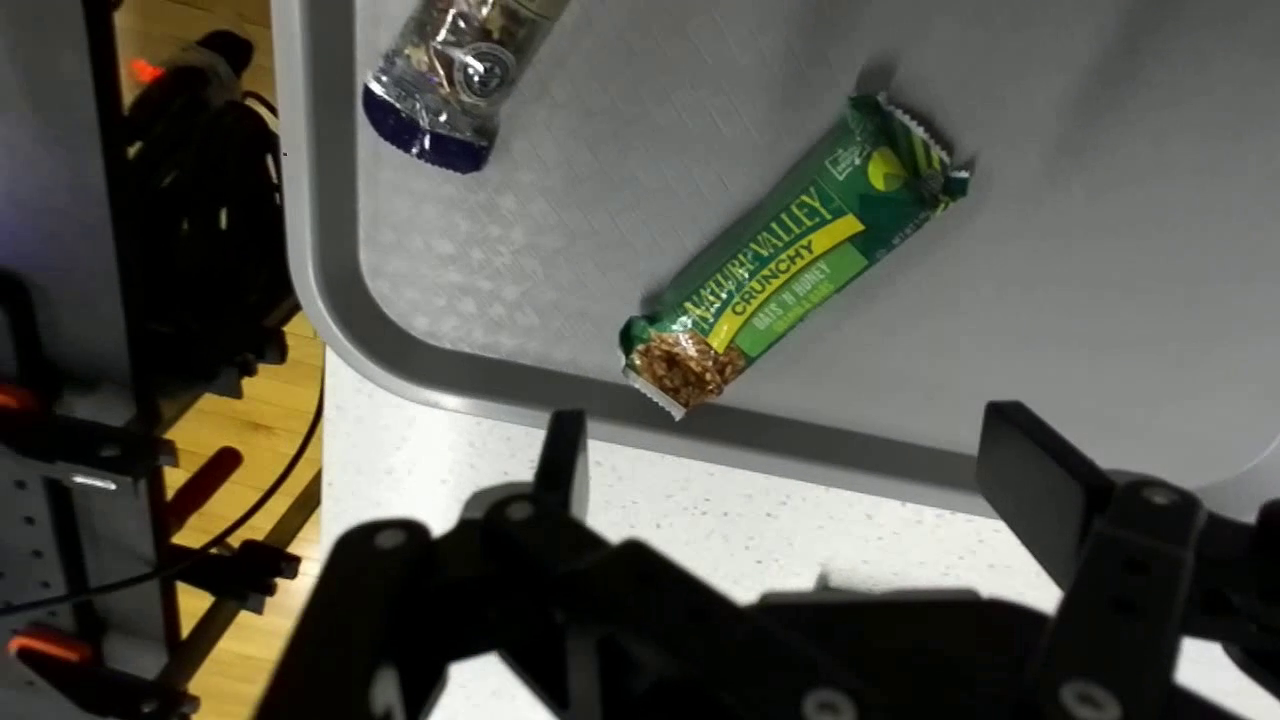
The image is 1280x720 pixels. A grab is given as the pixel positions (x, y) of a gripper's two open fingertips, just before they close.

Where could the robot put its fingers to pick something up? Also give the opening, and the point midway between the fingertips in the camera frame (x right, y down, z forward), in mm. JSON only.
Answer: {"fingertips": [[709, 208], [822, 310]], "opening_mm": 59, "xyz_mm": [44, -33, 266]}

